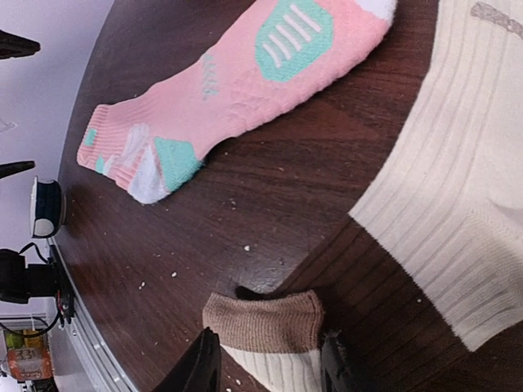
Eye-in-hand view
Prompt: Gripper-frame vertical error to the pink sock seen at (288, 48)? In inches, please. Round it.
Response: up by 4 in

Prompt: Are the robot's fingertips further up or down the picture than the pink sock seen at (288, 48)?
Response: down

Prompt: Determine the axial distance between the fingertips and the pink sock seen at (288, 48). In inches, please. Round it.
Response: 4 in

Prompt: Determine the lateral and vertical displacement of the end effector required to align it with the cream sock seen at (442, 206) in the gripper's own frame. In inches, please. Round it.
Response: right by 3 in, then up by 2 in

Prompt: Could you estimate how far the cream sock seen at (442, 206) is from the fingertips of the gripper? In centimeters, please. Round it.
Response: 8 cm

